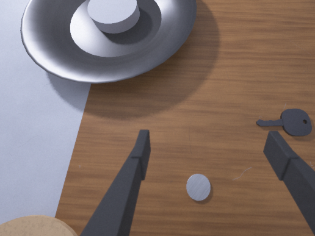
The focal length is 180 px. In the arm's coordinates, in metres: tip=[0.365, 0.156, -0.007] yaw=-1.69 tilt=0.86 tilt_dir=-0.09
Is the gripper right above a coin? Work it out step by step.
Coin: at (198, 187)
Spot straight below the gripper: (201, 149)
Offset right in the picture ~ -0.004 m
Offset up in the picture ~ -0.030 m
Picture right, in the arm's axes = (cos(yaw), sin(yaw)) = (cos(-1.69), sin(-1.69)) = (-0.119, -0.993)
Picture up, in the arm's axes = (-sin(yaw), cos(yaw)) = (0.993, -0.119)
Move = offset right * picture right + offset up * picture up = -0.004 * (-0.119, -0.993) + (-0.030) * (0.993, -0.119) = (-0.029, 0.008) m
New position = tip + move = (0.365, 0.156) + (-0.029, 0.008) = (0.336, 0.164) m
Distance to move = sqrt((-0.029)**2 + 0.008**2) = 0.030 m
Lined up (within 0.02 m)? 0.030 >= 0.02, so no
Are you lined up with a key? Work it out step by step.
Key: at (291, 123)
Spot straight below the gripper: (201, 149)
Offset right in the picture ~ 0.083 m
Offset up in the picture ~ 0.025 m
Picture right, in the arm's axes = (cos(yaw), sin(yaw)) = (cos(-1.69), sin(-1.69)) = (-0.119, -0.993)
Picture up, in the arm's axes = (-sin(yaw), cos(yaw)) = (0.993, -0.119)
Move = offset right * picture right + offset up * picture up = 0.083 * (-0.119, -0.993) + 0.025 * (0.993, -0.119) = (0.015, -0.085) m
New position = tip + move = (0.365, 0.156) + (0.015, -0.085) = (0.380, 0.071) m
Distance to move = sqrt(0.015**2 + (-0.085)**2) = 0.086 m
Lined up (within 0.02 m)? 0.086 >= 0.02, so no
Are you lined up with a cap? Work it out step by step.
Cap: at (113, 11)
Spot straight below the gripper: (201, 149)
Offset right in the picture ~ -0.094 m
Offset up in the picture ~ 0.147 m
Picture right, in the arm's axes = (cos(yaw), sin(yaw)) = (cos(-1.69), sin(-1.69)) = (-0.119, -0.993)
Picture up, in the arm's axes = (-sin(yaw), cos(yaw)) = (0.993, -0.119)
Move = offset right * picture right + offset up * picture up = -0.094 * (-0.119, -0.993) + 0.147 * (0.993, -0.119) = (0.157, 0.076) m
New position = tip + move = (0.365, 0.156) + (0.157, 0.076) = (0.522, 0.232) m
Distance to move = sqrt(0.157**2 + 0.076**2) = 0.174 m
Lined up (within 0.02 m)? 0.174 >= 0.02, so no
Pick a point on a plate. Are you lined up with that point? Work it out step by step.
Plate: at (93, 49)
Spot straight below the gripper: (201, 149)
Offset right in the picture ~ -0.115 m
Offset up in the picture ~ 0.105 m
Picture right, in the arm's axes = (cos(yaw), sin(yaw)) = (cos(-1.69), sin(-1.69)) = (-0.119, -0.993)
Picture up, in the arm's axes = (-sin(yaw), cos(yaw)) = (0.993, -0.119)
Move = offset right * picture right + offset up * picture up = -0.115 * (-0.119, -0.993) + 0.105 * (0.993, -0.119) = (0.118, 0.102) m
New position = tip + move = (0.365, 0.156) + (0.118, 0.102) = (0.483, 0.258) m
Distance to move = sqrt(0.118**2 + 0.102**2) = 0.156 m
Lined up (within 0.02 m)? 0.156 >= 0.02, so no
